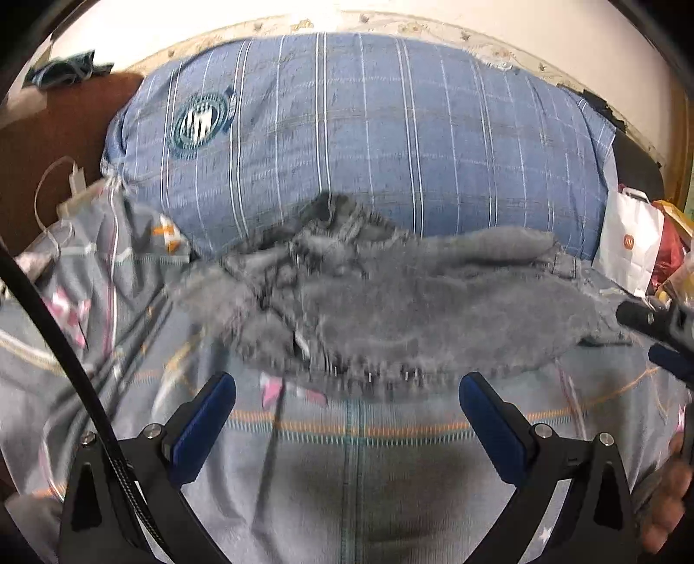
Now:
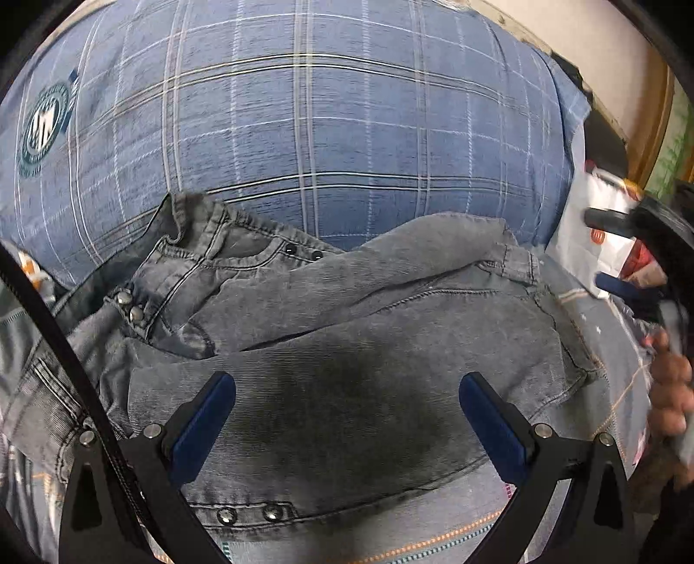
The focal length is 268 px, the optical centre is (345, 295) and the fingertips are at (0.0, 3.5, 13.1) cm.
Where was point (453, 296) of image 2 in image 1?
[516, 278]
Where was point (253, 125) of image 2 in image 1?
[382, 154]
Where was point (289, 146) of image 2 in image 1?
[405, 171]
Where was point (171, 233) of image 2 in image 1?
[320, 218]
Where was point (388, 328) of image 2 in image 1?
[471, 290]
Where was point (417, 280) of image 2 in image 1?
[490, 266]
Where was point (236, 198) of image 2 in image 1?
[369, 202]
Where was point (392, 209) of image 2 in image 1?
[473, 219]
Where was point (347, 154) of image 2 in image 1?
[442, 179]
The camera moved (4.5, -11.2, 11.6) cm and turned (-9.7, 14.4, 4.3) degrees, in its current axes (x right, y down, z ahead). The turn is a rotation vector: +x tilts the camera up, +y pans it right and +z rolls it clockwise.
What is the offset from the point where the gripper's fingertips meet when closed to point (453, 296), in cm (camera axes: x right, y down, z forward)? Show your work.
Same point in image 1: (516, 278)
Lens distortion: too large to triangulate
Depth by eye ≈ 29.2 cm
Right of the camera ≈ 12.5 cm
Down from the camera ≈ 0.1 cm
Offset = (right, down, depth) − fingertips = (12.5, 0.1, 29.2) − (0.0, 3.5, 13.1) = (12.5, -3.4, 16.1) cm
Between the fingers? no
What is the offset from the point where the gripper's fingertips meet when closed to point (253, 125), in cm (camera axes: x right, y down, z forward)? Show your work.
Same point in image 1: (382, 154)
Lens distortion: too large to triangulate
Depth by eye ≈ 23.2 cm
Right of the camera ≈ -9.9 cm
Down from the camera ≈ -18.3 cm
Offset = (right, down, depth) − fingertips = (-9.9, -18.3, 23.2) − (0.0, 3.5, 13.1) = (-9.9, -21.8, 10.1) cm
Between the fingers? no
